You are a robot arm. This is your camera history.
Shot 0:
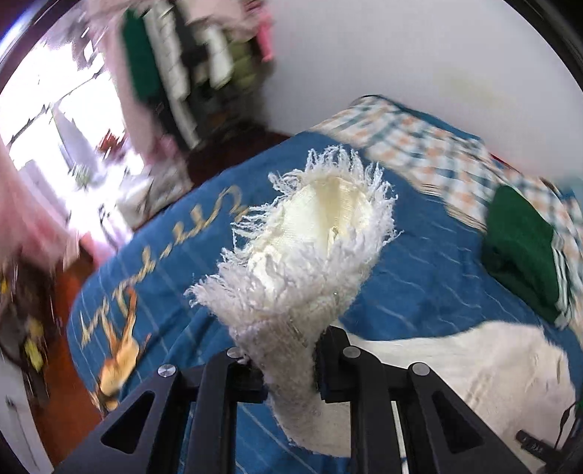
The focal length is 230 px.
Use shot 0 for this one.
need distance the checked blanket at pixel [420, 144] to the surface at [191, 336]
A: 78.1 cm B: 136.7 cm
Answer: A
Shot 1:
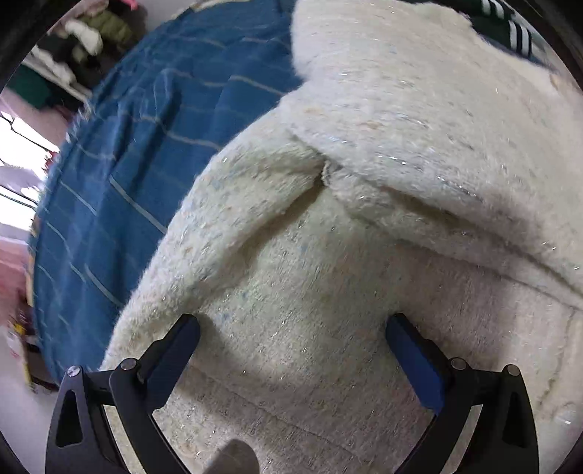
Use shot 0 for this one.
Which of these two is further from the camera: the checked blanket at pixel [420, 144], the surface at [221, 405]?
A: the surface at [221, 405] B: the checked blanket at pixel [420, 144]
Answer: B
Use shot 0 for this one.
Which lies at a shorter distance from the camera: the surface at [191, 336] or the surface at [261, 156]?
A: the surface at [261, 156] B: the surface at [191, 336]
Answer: B
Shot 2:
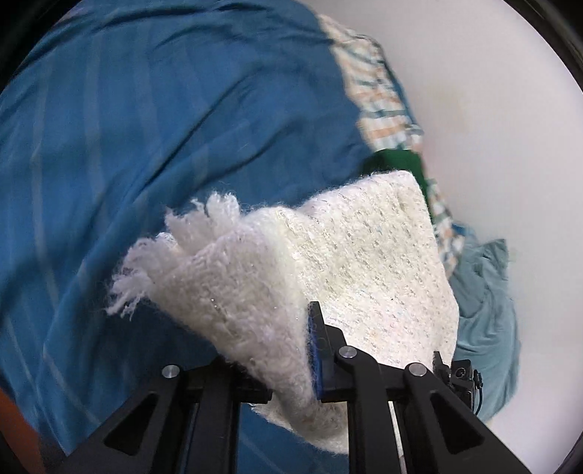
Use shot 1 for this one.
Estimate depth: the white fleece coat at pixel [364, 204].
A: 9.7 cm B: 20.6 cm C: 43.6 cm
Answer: A
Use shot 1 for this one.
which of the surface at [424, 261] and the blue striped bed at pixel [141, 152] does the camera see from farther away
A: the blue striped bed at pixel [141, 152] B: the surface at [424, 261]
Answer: A
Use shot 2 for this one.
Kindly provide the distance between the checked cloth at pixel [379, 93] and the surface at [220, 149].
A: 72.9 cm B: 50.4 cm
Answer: A
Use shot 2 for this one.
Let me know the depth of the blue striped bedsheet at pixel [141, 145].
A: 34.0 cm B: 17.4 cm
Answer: B
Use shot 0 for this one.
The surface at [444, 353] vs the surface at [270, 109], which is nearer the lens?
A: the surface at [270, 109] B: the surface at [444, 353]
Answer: B
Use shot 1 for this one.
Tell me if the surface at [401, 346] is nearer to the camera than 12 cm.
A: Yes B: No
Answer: A
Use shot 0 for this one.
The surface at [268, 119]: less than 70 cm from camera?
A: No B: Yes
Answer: A
